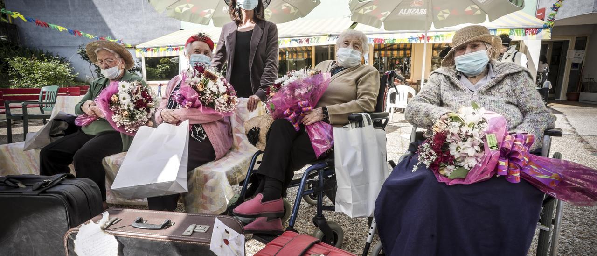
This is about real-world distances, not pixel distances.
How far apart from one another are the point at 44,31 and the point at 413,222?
2469 cm

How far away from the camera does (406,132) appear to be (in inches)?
259

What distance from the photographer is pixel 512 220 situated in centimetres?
143

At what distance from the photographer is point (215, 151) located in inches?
91.4

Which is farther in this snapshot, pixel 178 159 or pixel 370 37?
pixel 370 37

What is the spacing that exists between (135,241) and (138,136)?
33.8 inches

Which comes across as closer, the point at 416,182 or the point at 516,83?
the point at 416,182

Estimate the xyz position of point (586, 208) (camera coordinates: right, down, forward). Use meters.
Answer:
(2.85, 0.80, 2.80)

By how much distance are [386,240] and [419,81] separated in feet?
35.0

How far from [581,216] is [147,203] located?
4.24 metres

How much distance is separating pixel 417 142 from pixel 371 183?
1.41 feet

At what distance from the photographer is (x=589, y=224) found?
2502 millimetres

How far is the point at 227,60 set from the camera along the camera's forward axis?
292cm

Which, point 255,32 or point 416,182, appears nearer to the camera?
point 416,182

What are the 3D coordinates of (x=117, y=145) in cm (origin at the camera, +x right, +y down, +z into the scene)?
(-169, 16, 265)

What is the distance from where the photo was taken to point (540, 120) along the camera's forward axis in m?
1.81

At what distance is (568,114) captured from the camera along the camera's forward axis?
880 cm

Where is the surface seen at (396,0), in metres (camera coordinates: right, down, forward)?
(1.62, -2.09, 4.66)

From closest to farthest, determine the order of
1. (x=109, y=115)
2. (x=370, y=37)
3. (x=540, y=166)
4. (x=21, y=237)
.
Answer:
(x=540, y=166) → (x=21, y=237) → (x=109, y=115) → (x=370, y=37)

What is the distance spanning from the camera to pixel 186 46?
8.67 ft

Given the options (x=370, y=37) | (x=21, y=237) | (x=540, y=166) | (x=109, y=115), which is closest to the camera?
(x=540, y=166)

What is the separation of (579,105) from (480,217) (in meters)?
13.7

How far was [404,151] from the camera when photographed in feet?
16.3
